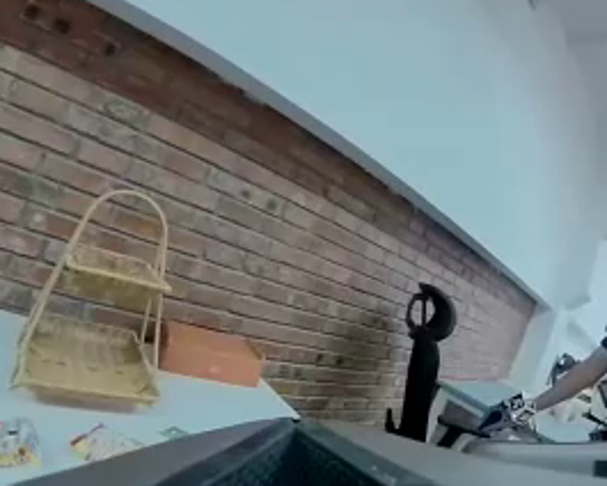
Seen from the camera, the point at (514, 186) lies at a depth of 152.7 centimetres.
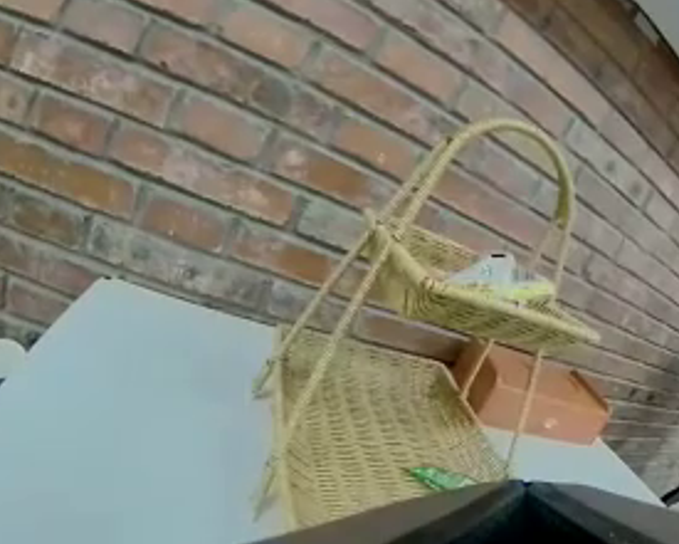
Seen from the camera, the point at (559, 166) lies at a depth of 26.9 centimetres.
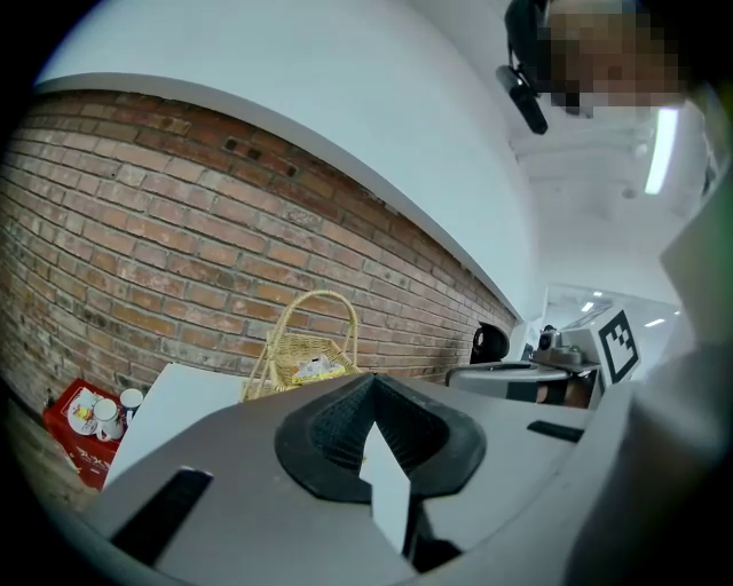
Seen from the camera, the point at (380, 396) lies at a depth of 9.5 centimetres.
